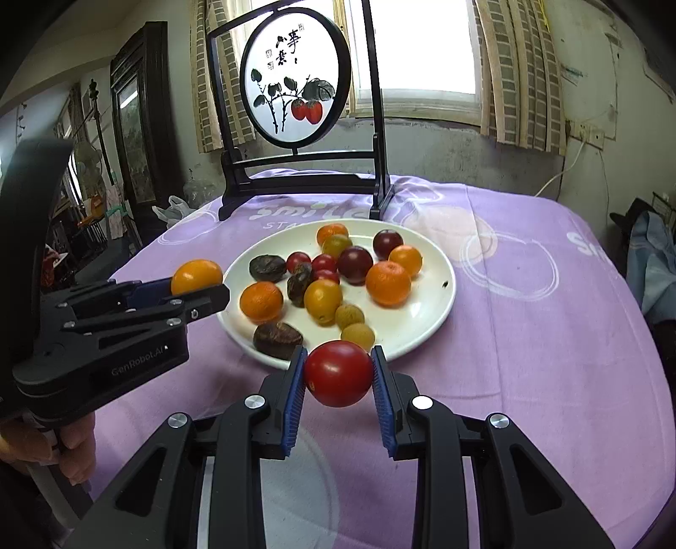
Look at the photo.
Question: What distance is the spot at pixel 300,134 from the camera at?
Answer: 421 mm

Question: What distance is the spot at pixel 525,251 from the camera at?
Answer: 303 mm

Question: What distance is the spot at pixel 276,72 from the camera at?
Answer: 357 mm

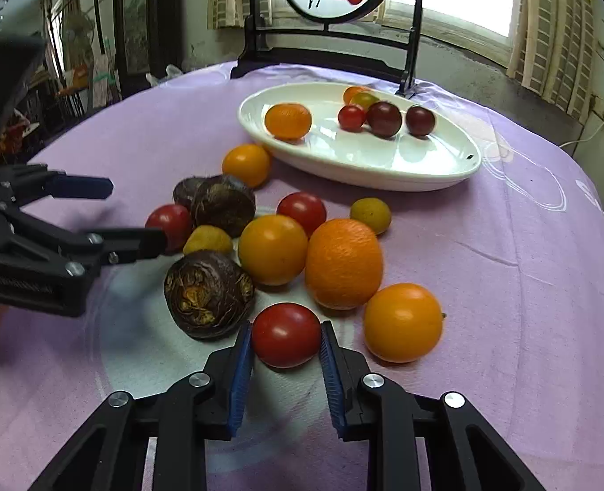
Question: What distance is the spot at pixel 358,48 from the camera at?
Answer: 897 mm

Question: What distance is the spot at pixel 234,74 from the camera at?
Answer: 489 mm

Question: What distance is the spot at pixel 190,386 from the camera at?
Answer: 69 mm

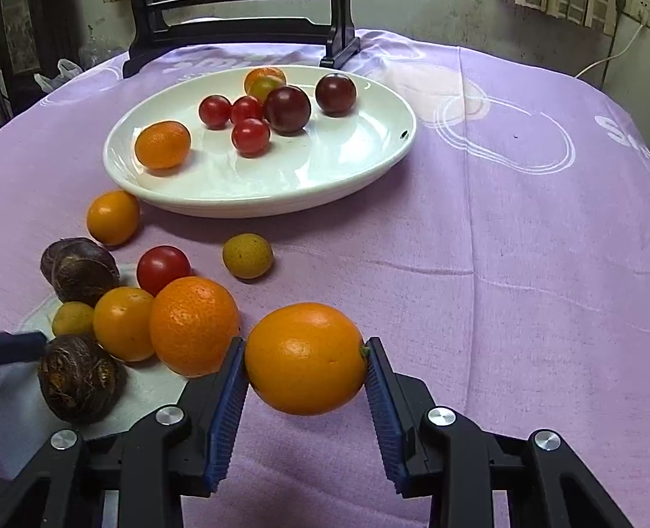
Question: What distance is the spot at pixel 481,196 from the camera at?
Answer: 249 mm

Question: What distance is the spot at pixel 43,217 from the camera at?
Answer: 239 mm

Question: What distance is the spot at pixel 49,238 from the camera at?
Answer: 223 mm

